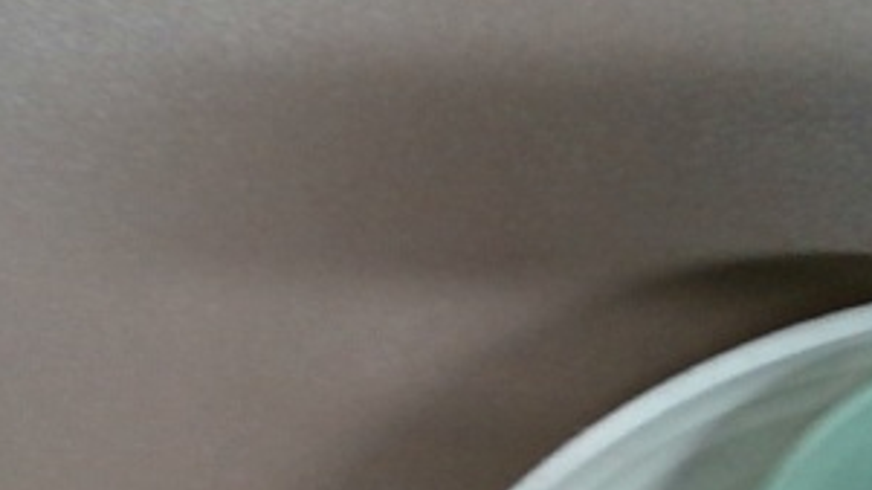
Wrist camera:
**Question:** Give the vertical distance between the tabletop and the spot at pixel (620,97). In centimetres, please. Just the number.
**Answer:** 0.0

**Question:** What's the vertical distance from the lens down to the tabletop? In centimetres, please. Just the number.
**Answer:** 16.0

